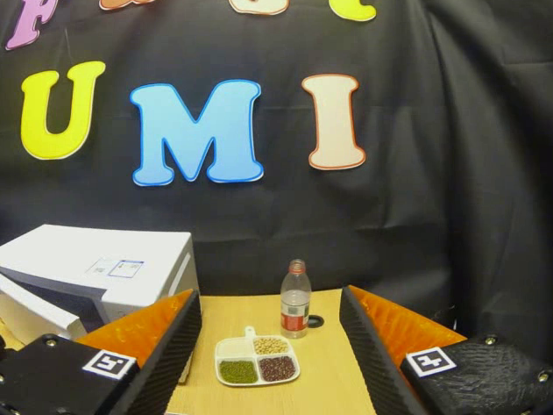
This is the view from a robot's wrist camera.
From the viewpoint of this photo, point (166, 12) is 0.548 m away.
From where the picture was taken, point (388, 3) is about 0.632 m away.
Seen from the camera, point (310, 383) lies at a depth of 0.429 m.
The z-distance from the camera to point (301, 207) is 0.749 m.
Judging by eye, point (252, 274) is 0.760 m from the camera.
The distance separating point (390, 22) and point (252, 274) is roughly 0.978 m.
Judging by eye, point (390, 22) is 0.650 m from the camera.
